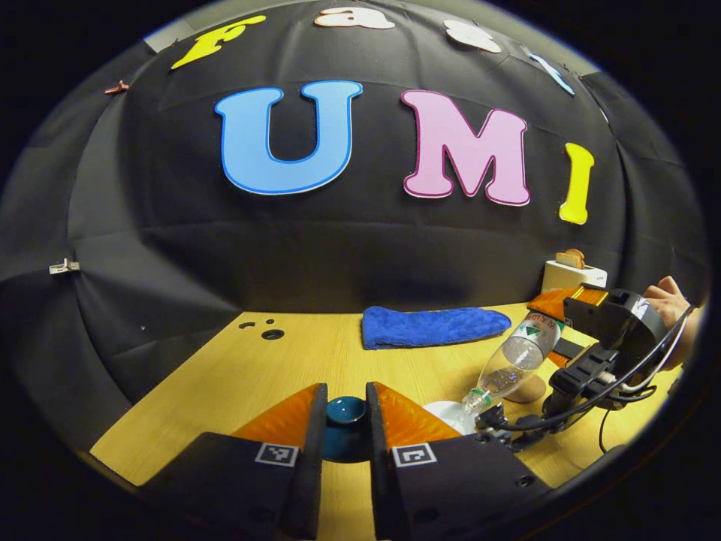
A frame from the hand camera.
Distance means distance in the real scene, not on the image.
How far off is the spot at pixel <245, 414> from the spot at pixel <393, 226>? 0.498 m
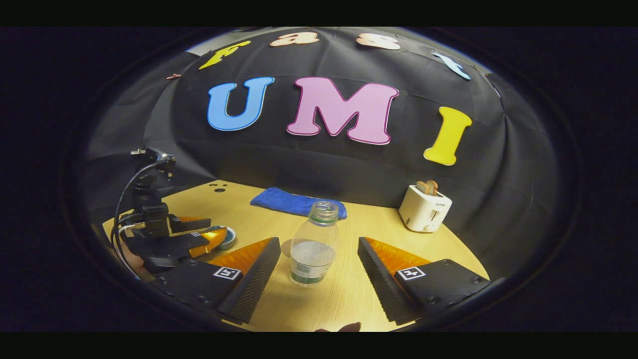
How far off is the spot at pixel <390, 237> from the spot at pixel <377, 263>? 0.408 m
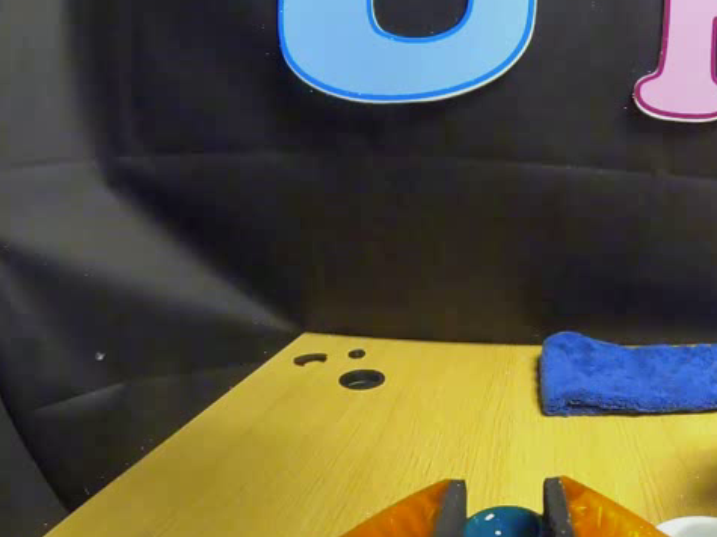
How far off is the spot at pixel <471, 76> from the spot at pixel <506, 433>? 0.413 m
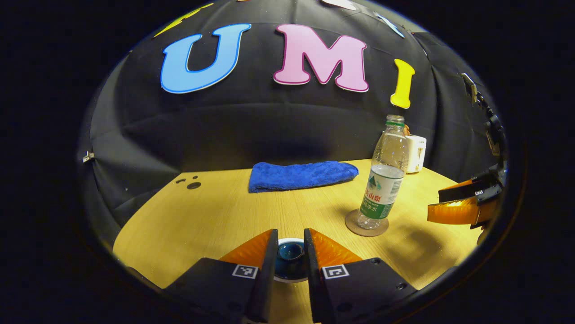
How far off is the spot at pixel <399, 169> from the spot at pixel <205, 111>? 0.532 m
